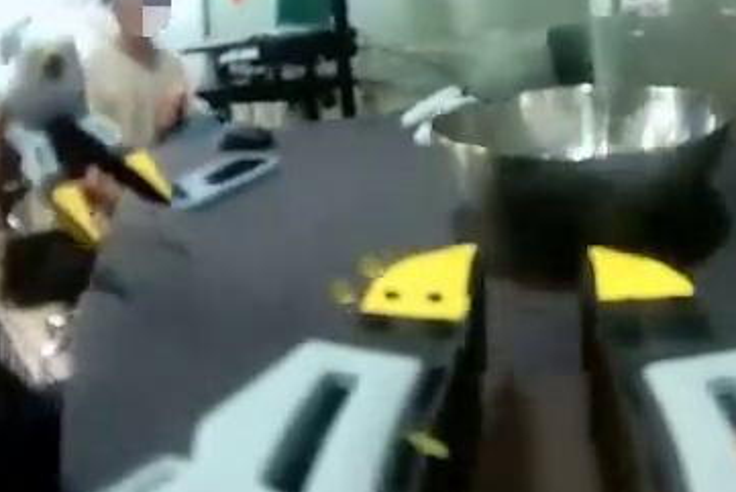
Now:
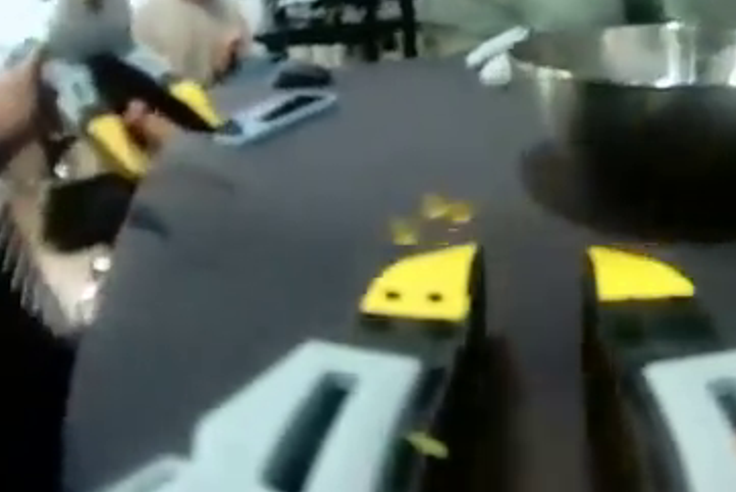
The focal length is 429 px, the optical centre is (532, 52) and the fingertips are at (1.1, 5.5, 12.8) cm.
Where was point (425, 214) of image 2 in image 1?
[363, 274]
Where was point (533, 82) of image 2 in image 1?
[451, 155]
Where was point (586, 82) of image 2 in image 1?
[499, 156]
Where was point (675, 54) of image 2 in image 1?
[589, 117]
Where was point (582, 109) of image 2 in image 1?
[496, 181]
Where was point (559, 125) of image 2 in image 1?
[476, 195]
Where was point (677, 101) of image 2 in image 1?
[586, 170]
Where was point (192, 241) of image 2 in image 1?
[152, 301]
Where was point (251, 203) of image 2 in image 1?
[205, 266]
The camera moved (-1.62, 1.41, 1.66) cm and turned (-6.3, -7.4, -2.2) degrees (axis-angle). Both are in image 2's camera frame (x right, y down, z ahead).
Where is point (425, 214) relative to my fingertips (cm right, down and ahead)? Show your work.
In image 1: (363, 274)
Lens distortion: too large to triangulate
Depth: about 23.6 cm
Right of the camera: about -6.4 cm
Down from the camera: about 9.6 cm
Offset = (right, down, depth) - fingertips = (-6.4, 9.6, 23.6) - (1.1, 5.5, 12.8) = (-7.5, 4.1, 10.8) cm
Would closing now pinch that exact spot? no
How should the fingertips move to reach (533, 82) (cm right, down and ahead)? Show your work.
In image 1: (451, 155)
Lens distortion: too large to triangulate
Depth: about 21.8 cm
Right of the camera = (x - centre x) * depth / focal length = (533 - 532) * 21.8 / 429 = 0.1 cm
Down from the camera = (y - centre y) * depth / focal length = (82 - 52) * 21.8 / 429 = 1.5 cm
Offset = (right, down, depth) - fingertips = (0.1, 1.5, 21.8) - (1.1, 5.5, 12.8) = (-1.0, -4.0, 9.0) cm
Would closing now pinch that exact spot? no
